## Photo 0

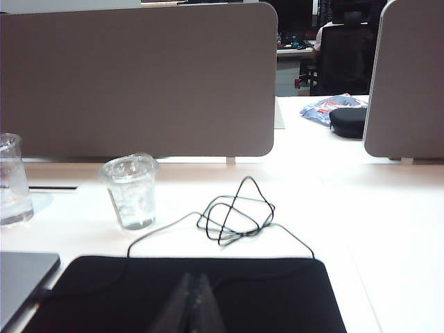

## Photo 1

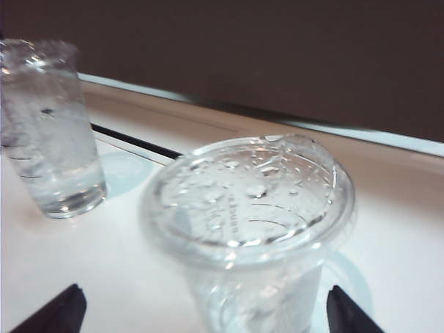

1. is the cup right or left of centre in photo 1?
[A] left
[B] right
A
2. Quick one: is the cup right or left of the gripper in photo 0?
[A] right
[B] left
B
